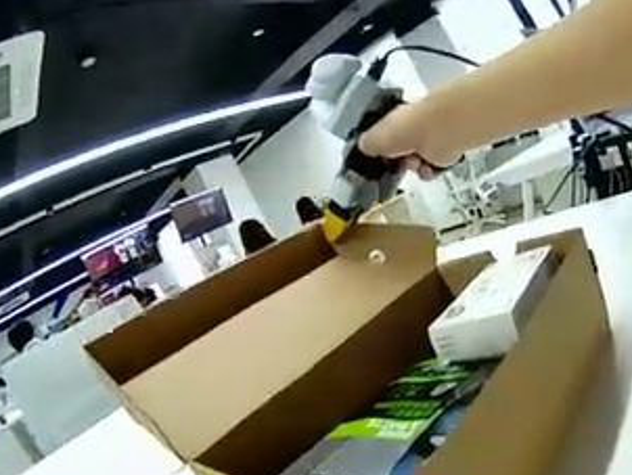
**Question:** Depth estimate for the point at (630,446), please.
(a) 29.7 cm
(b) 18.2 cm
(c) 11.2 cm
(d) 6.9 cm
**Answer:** b

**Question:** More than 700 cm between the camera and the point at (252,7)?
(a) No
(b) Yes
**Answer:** a

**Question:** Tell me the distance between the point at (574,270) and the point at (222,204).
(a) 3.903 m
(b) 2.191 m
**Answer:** a

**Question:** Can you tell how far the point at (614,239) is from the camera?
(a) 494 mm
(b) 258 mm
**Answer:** a

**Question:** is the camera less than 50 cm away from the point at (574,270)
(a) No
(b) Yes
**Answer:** b

